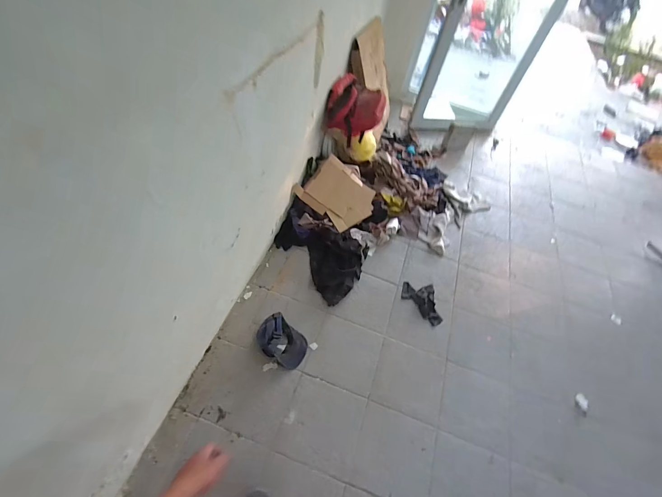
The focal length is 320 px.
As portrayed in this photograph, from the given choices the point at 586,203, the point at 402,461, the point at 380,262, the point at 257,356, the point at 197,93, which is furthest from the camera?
the point at 586,203

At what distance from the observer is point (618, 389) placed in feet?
4.433

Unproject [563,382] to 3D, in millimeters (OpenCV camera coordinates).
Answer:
(999, 578, 1375)

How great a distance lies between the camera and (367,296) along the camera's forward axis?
1.543 meters

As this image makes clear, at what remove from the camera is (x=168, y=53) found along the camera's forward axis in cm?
68.2

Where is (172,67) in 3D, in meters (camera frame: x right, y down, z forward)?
(-0.346, -0.394, 0.699)

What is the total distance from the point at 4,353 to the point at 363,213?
4.880ft

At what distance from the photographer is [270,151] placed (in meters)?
1.255

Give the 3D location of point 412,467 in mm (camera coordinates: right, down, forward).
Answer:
(295, 797, 1161)

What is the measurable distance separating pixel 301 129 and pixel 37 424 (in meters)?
1.319

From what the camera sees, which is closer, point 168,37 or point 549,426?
point 168,37

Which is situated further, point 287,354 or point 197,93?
point 287,354

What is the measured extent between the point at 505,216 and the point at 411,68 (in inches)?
51.63

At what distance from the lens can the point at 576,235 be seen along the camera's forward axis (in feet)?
6.241

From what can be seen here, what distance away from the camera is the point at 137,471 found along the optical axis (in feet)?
3.447

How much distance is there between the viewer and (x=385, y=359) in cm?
139.7

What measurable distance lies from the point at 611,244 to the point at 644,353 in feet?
2.147

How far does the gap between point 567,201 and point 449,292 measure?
1204 mm

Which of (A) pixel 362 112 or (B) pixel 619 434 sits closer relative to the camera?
(B) pixel 619 434

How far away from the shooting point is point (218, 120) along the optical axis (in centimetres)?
85.8

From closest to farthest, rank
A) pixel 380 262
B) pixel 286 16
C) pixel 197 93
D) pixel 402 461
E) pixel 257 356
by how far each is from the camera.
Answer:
pixel 197 93 → pixel 286 16 → pixel 402 461 → pixel 257 356 → pixel 380 262

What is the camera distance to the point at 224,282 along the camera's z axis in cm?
124.8

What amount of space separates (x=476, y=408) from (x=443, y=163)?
1.541 metres
